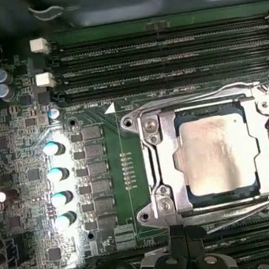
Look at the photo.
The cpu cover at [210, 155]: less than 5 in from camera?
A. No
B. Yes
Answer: A.
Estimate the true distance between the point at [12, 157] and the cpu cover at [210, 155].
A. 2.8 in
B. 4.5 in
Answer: B.
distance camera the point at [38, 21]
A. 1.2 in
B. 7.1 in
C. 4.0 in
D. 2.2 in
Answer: B.
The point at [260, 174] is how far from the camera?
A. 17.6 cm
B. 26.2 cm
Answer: A.
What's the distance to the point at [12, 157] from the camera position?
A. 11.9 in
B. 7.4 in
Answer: B.
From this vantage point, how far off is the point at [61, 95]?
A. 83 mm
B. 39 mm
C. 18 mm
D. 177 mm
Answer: D.
